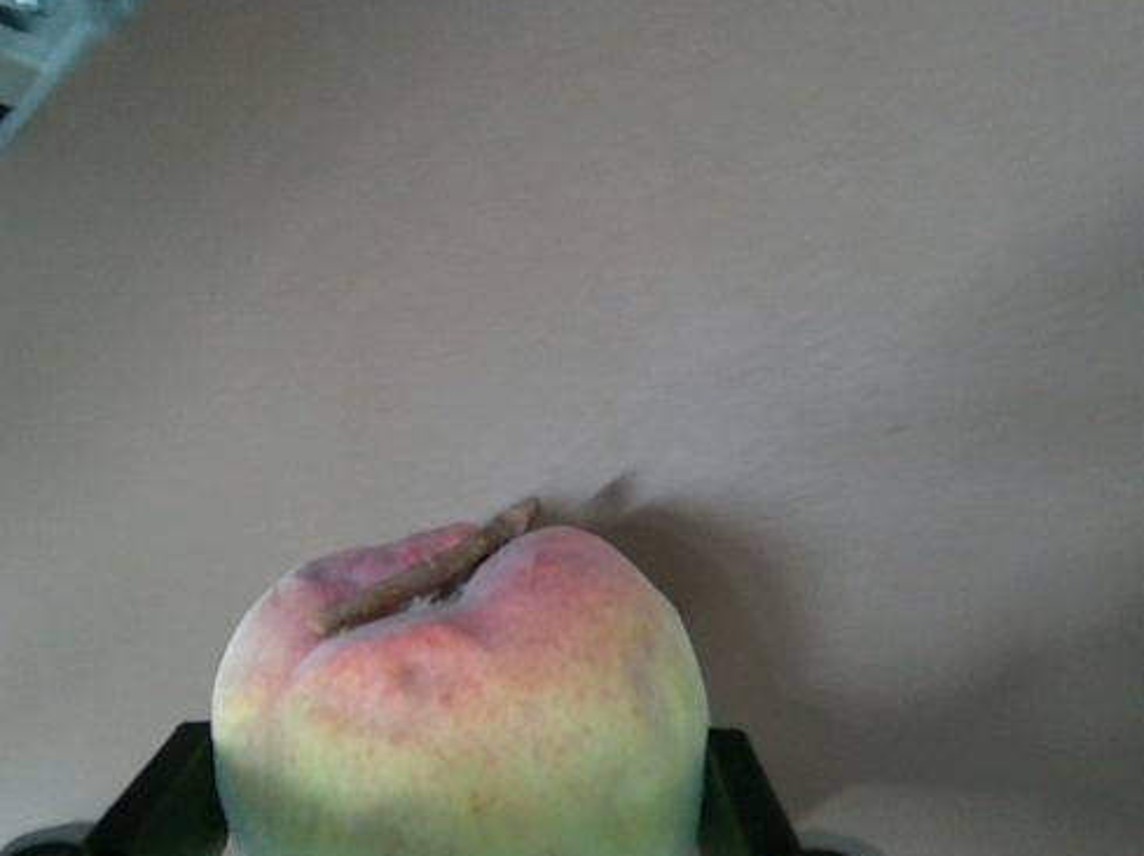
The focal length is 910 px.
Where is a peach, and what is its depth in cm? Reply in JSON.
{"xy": [459, 756], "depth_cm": 12.1}
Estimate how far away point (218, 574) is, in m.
0.23
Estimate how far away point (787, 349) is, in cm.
17.3
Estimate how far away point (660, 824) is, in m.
0.13
